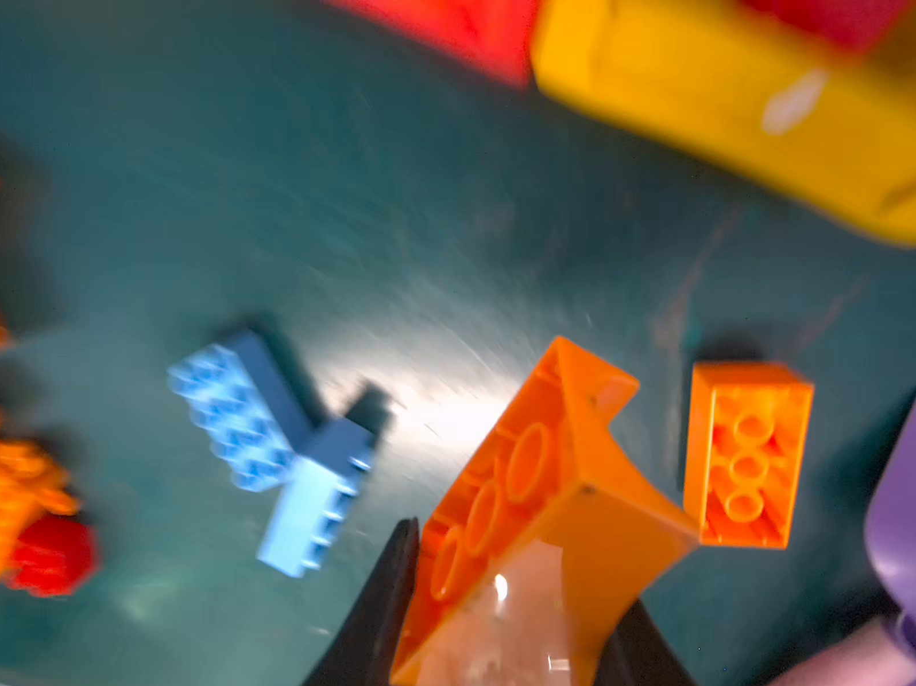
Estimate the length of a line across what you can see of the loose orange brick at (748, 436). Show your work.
Physical size ≈ 6.9 cm
Edge pixels: (741, 546), (754, 362)
Size in the image = √((754 - 741)² + (546 - 362)²) = 184 px
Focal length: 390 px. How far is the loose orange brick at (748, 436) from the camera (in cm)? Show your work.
Depth = focal length · physical size / size in the image = 390 · 6.9 / 184 = 14.6 cm
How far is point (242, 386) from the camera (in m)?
0.17
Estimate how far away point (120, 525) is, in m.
0.24
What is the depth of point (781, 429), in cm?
14.3
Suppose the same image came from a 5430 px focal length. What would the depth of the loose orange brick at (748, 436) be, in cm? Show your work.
Depth = focal length · physical size / size in the image = 5430 · 6.9 / 184 = 203.6 cm
